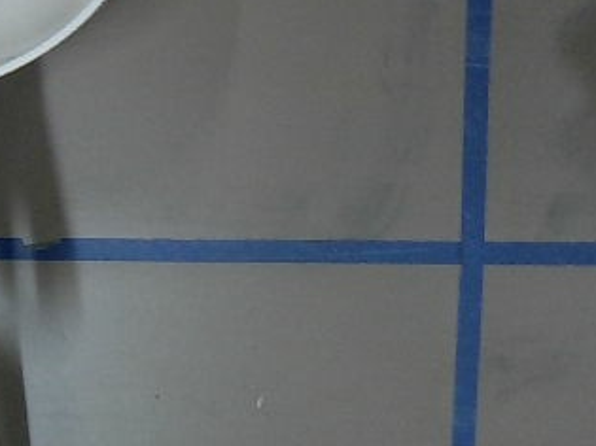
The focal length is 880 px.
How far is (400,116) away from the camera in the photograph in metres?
0.36

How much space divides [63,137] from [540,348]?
219mm

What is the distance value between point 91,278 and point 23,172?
5.4cm

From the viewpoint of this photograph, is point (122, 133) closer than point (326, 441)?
Yes

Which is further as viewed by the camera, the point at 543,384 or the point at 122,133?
the point at 543,384

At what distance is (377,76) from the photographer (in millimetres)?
362

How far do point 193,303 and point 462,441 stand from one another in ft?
0.42

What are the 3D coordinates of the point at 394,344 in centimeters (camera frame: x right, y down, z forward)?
(4.0, 5.2, 38.1)

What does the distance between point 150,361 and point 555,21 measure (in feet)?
0.71

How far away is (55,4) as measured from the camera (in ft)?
1.13

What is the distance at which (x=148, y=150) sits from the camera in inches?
14.26

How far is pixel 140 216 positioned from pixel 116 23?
0.265ft

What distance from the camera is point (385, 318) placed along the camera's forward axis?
1.243 feet

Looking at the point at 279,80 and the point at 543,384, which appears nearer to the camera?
the point at 279,80

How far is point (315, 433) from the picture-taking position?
38.6 centimetres

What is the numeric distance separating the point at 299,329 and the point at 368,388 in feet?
0.13

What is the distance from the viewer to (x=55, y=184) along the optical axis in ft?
1.19

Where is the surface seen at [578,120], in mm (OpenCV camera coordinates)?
(112, -42, 369)

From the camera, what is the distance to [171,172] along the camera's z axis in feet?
1.20

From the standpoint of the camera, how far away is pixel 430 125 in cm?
36.6

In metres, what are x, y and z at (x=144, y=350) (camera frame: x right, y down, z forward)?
(-0.066, 0.055, 0.376)
